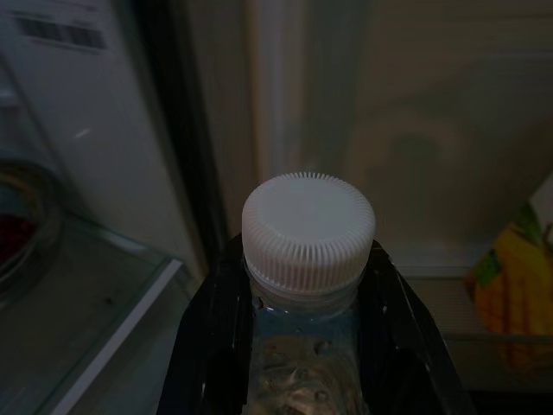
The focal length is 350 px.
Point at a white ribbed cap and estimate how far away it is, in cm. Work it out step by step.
Location: (308, 222)
Opposite edges: (242, 236), (372, 236)
Span in pixels = 372 - 242 = 130 px
Physical span ≈ 2.7 cm
Distance = focal length × physical span / span in pixels = 350 × 2.7 / 130 = 7.3 cm
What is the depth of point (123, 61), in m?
0.240
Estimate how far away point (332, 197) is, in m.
0.078
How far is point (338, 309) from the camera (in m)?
0.074
